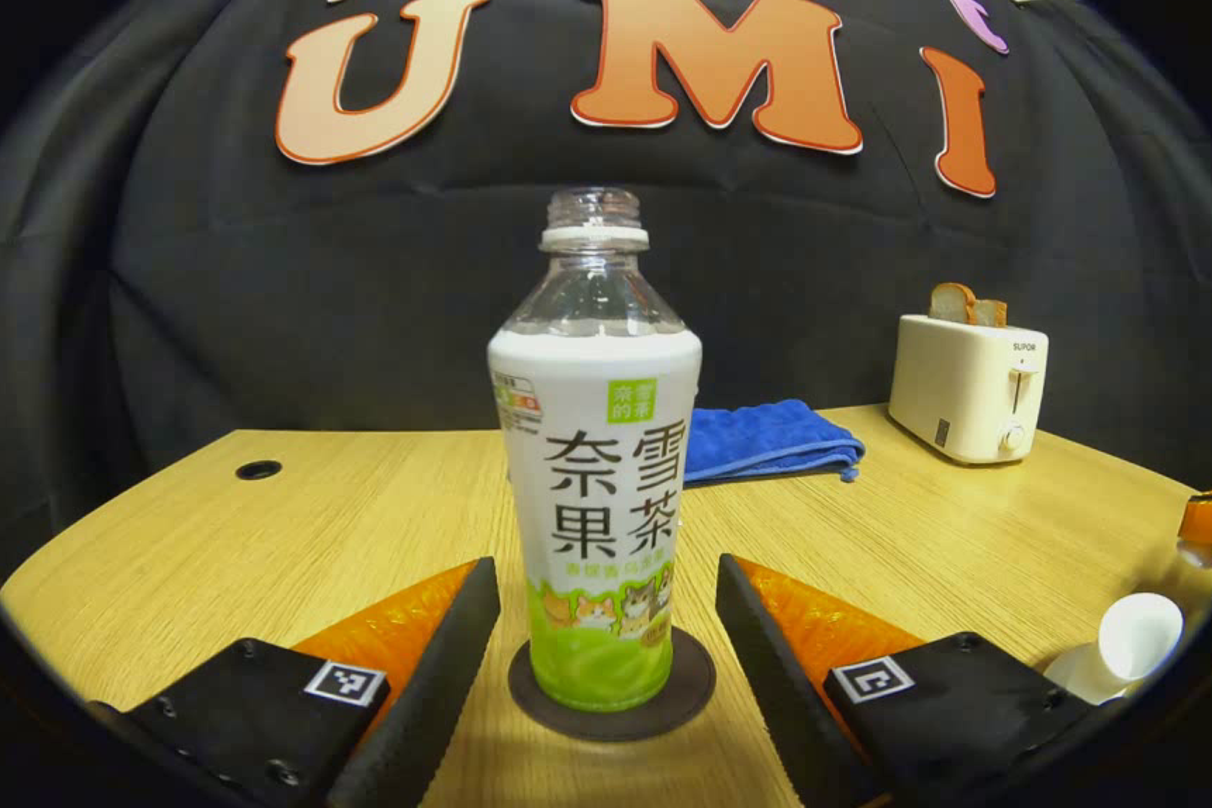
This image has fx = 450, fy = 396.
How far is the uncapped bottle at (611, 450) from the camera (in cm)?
13.3
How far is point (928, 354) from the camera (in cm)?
44.6
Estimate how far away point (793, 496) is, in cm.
36.6
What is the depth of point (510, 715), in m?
0.147
